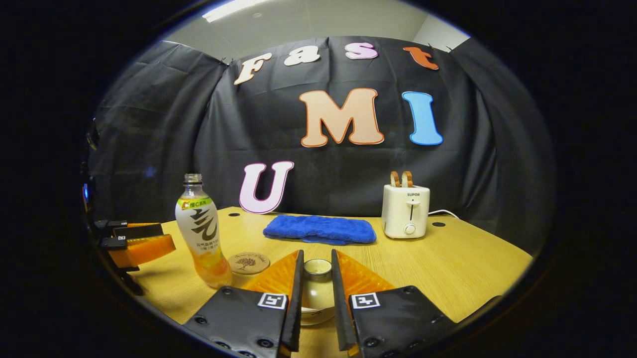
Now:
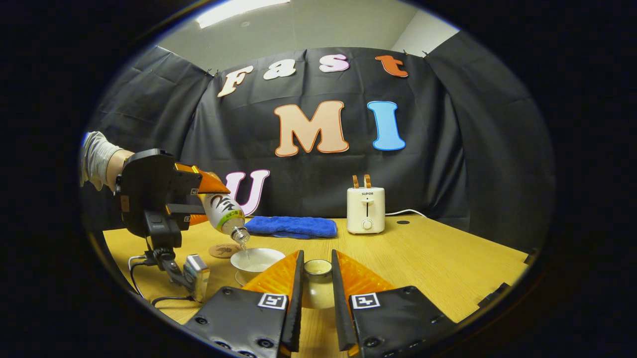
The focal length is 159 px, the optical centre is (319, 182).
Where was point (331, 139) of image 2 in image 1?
[364, 130]
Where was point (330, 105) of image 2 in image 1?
[362, 92]
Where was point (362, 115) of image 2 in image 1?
[397, 105]
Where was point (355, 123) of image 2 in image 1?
[390, 113]
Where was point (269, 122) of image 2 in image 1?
[293, 109]
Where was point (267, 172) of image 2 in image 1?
[291, 164]
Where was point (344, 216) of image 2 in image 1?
[377, 215]
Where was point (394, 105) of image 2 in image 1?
[429, 97]
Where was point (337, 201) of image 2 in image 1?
[369, 198]
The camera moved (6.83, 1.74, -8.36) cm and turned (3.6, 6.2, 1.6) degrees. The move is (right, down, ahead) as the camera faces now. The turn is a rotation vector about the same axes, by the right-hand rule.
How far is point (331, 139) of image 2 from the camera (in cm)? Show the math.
Match in image 1: (364, 130)
Lens distortion: too large to triangulate
Depth by eye ≈ 82.3 cm
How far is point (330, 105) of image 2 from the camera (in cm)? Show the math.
Match in image 1: (362, 92)
Lens distortion: too large to triangulate
Depth by eye ≈ 81.7 cm
